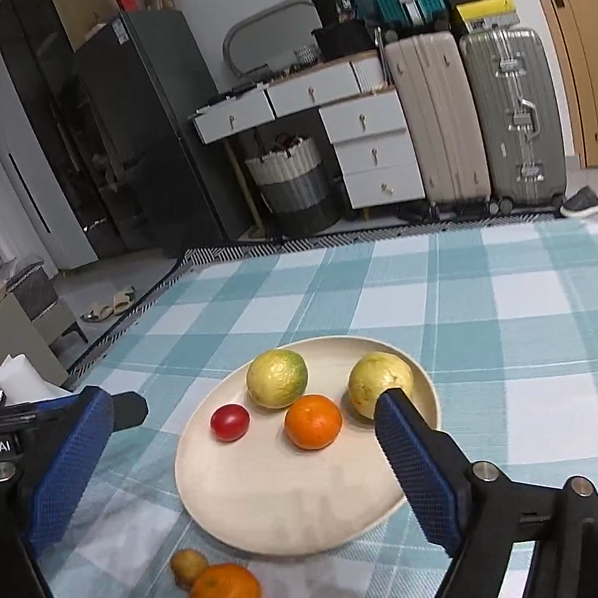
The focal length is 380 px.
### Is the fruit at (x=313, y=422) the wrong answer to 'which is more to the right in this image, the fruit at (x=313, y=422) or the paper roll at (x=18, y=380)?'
no

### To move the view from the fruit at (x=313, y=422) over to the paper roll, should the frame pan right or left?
left

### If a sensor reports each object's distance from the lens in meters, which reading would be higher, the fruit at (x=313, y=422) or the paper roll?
the paper roll

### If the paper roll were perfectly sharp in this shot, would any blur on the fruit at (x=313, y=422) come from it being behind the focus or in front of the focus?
in front of the focus

